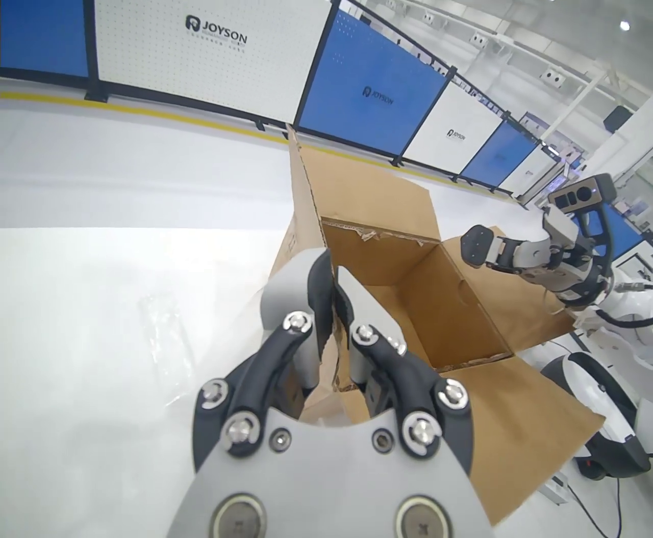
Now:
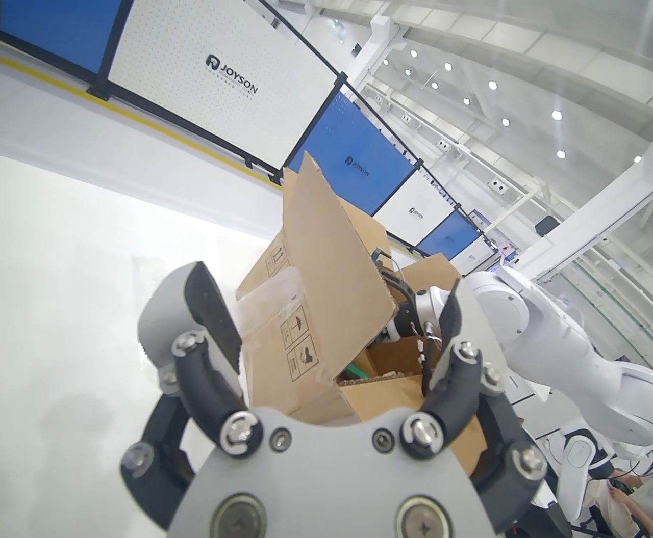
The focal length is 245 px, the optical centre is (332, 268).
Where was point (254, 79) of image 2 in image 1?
[241, 27]
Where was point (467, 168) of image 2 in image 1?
[512, 63]
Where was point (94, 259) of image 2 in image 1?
[101, 314]
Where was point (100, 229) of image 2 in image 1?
[101, 277]
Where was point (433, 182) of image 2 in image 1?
[472, 91]
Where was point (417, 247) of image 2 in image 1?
[461, 174]
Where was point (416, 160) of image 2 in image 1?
[447, 69]
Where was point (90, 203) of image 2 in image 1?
[85, 250]
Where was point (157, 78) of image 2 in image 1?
[144, 61]
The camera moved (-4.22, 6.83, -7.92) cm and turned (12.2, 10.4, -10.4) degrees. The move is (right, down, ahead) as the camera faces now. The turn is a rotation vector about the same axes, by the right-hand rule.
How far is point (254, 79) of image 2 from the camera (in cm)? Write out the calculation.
Match in image 1: (241, 27)
Lens distortion: too large to triangulate
Depth by eye ~ 182.2 cm
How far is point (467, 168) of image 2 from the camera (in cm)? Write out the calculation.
Match in image 1: (512, 63)
Lens distortion: too large to triangulate
Depth by eye ~ 712.4 cm
